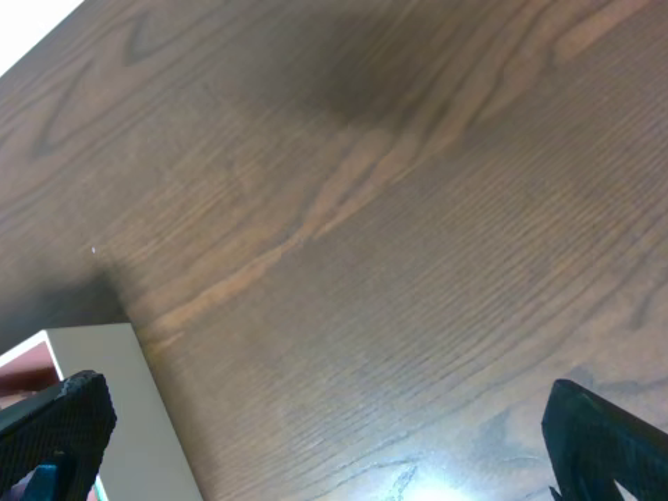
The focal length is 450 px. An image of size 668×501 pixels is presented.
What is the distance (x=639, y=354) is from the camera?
30.5 centimetres

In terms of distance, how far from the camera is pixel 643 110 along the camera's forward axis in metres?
0.319

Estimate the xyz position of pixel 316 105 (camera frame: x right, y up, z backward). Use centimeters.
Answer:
(-1.5, 12.2, -37.8)

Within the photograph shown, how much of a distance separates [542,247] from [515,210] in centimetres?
3.2

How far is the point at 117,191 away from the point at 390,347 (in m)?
0.287

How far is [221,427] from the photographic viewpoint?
36.8 centimetres

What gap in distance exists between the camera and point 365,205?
359 millimetres

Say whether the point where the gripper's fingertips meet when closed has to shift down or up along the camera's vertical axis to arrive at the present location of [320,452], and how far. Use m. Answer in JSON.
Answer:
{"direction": "down", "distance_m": 0.122}

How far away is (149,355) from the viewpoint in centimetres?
39.1

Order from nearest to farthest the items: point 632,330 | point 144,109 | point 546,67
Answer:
point 632,330 → point 546,67 → point 144,109

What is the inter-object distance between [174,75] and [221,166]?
105 mm

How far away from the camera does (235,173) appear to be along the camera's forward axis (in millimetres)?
389

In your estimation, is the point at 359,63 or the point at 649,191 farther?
the point at 359,63

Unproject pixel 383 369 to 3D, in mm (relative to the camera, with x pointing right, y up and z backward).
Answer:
(37, -90, -343)

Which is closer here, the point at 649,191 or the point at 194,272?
the point at 649,191

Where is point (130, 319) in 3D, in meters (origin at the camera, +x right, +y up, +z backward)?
(-0.183, -0.062, -0.399)

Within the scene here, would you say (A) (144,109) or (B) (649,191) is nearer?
(B) (649,191)

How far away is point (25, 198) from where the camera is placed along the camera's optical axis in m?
0.442

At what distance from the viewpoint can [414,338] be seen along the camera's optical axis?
1.116 ft

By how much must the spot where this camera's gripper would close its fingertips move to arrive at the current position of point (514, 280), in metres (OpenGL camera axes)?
(0.132, 0.013, -0.233)

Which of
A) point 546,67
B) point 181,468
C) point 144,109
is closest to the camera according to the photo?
point 546,67

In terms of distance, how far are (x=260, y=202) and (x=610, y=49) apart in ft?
0.940

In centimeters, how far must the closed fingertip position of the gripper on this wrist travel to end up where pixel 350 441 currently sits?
27.3

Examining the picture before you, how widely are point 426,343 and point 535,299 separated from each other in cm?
8.2

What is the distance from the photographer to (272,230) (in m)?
0.376

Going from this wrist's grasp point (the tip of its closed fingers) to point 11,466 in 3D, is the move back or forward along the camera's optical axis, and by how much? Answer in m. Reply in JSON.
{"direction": "back", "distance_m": 0.027}

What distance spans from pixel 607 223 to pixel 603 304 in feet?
0.184
